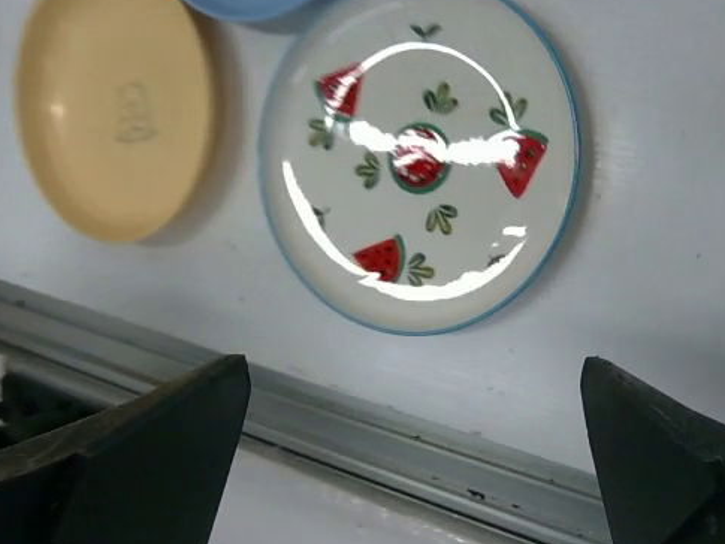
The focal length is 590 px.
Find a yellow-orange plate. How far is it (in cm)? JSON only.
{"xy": [114, 72], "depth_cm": 44.0}
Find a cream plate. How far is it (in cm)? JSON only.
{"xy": [419, 136], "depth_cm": 35.3}
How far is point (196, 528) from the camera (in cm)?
11.9
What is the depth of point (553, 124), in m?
0.32
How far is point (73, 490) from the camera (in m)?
0.08
